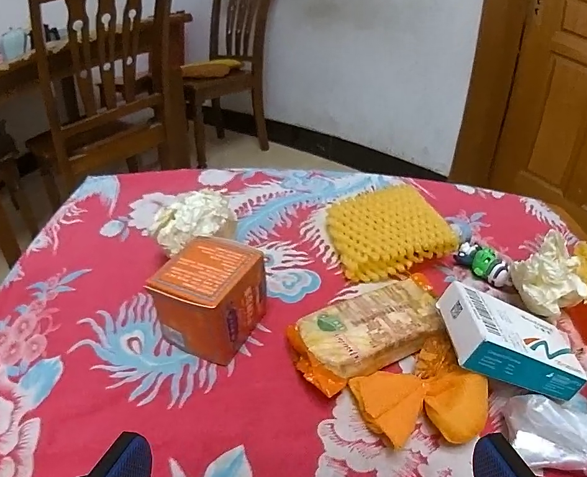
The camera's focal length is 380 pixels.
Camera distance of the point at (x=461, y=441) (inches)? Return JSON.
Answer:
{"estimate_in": 5.7}
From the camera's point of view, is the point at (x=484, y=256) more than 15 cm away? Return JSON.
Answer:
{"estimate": true}
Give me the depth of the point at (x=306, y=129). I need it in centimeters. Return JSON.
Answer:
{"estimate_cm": 184.0}
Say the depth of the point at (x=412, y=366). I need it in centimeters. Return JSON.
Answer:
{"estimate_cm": 19.5}
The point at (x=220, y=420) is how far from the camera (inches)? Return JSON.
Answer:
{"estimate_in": 6.6}
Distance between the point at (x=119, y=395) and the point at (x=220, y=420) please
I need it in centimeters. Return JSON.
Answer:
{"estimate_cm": 5.9}
